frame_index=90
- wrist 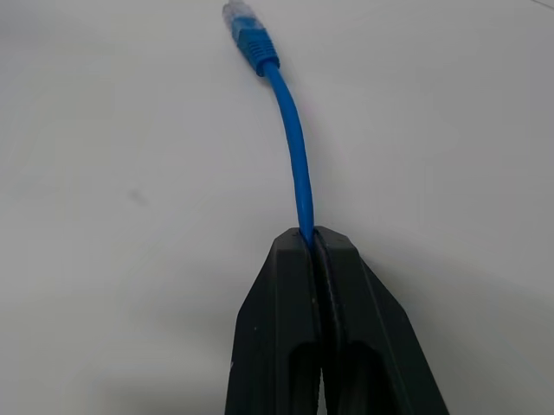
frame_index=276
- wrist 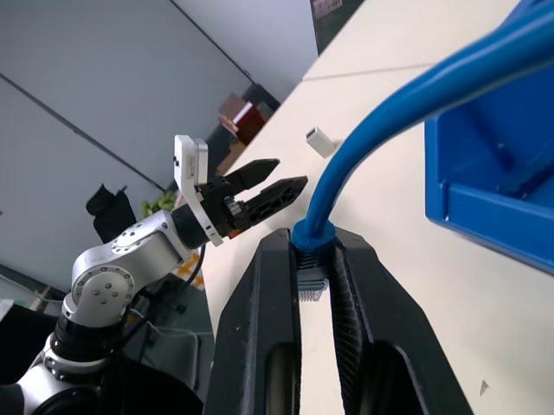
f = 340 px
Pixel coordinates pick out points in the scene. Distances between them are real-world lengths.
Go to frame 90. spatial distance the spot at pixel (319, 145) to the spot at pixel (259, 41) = 48 mm
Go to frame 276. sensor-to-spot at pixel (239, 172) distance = 381 mm
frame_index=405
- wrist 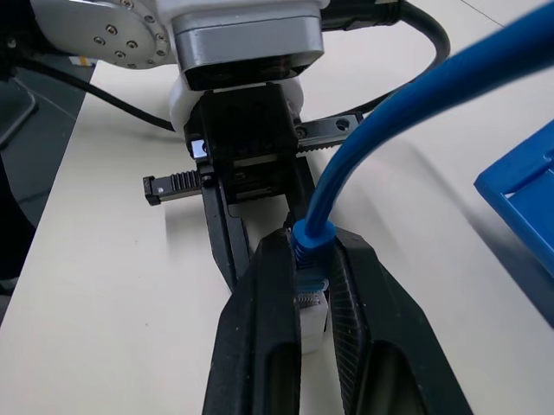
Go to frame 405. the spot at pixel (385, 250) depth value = 171 mm
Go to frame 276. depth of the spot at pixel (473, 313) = 193 mm
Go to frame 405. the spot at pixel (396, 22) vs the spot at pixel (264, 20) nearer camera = the spot at pixel (264, 20)
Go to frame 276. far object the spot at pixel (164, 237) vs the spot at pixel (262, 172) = the spot at pixel (262, 172)
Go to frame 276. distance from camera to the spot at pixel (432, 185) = 194 mm
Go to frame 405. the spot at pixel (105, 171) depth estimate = 209 mm
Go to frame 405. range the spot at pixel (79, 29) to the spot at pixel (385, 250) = 188 mm
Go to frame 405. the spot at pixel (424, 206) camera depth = 188 mm
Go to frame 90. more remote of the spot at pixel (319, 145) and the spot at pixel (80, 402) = the spot at pixel (319, 145)
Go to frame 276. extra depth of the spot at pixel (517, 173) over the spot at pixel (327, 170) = 135 mm
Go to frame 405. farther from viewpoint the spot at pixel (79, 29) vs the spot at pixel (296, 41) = the spot at pixel (79, 29)
